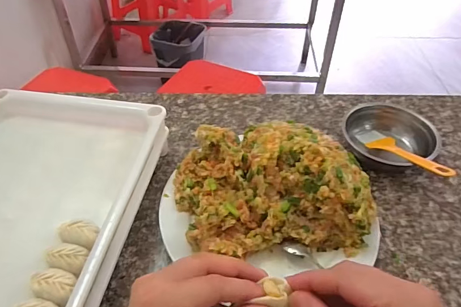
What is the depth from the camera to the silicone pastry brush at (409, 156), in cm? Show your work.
Opposite edges: (370, 141), (456, 174)
True size across the line of sight ≈ 12.2 cm
Size in the image = √((456 - 370)² + (174 - 141)²) = 92 px
Focal length ≈ 370 px
Depth = focal length · true size / size in the image = 370 · 12.2 / 92 = 49.1 cm
